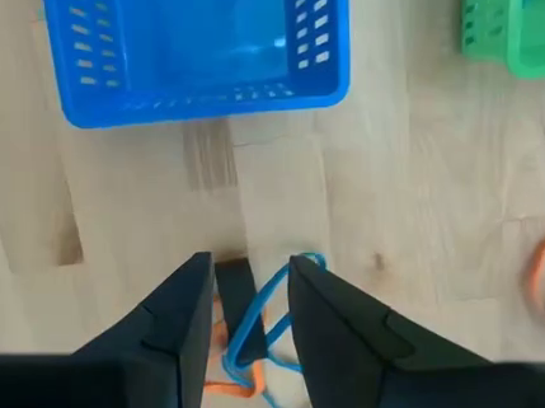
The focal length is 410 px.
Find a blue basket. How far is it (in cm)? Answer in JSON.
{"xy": [186, 43], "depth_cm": 21.0}
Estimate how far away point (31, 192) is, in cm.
23.1
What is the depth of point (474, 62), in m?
0.21
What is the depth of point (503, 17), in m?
0.16
